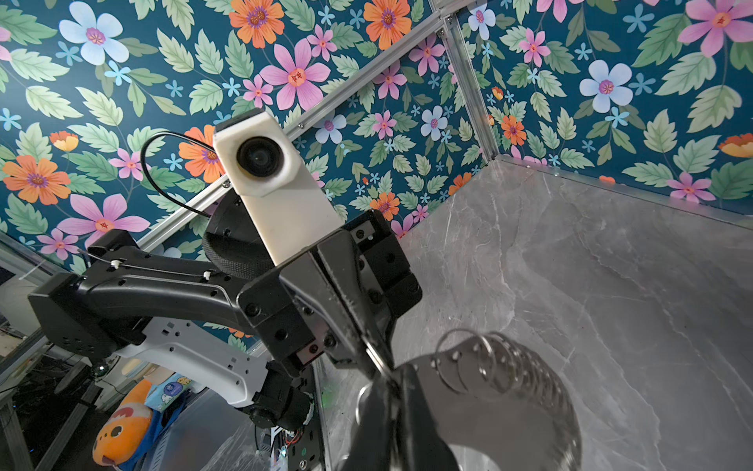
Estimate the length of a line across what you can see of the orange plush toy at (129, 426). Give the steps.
Actual span ≈ 10.4 cm
Edges: (112, 414), (143, 437)
Span in the image = √((143 - 112)² + (437 - 414)²) = 39 px
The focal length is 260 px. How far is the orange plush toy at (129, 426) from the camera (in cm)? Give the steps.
Distance = focal length · actual span / span in the image = 260 · 10.4 / 39 = 69.3 cm
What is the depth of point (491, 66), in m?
0.654
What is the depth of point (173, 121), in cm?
54.9
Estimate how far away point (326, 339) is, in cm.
15.2
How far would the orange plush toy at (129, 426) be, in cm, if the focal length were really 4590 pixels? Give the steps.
Distance = focal length · actual span / span in the image = 4590 · 10.4 / 39 = 1224.0 cm
